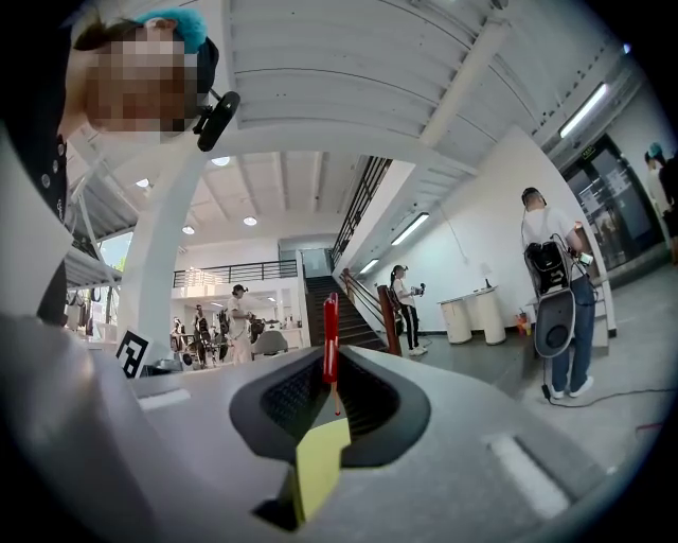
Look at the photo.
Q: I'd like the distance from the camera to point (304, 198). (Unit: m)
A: approximately 6.67 meters
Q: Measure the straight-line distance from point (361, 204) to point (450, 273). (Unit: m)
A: approximately 2.51 meters
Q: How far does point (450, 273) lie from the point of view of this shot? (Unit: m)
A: approximately 2.64 meters
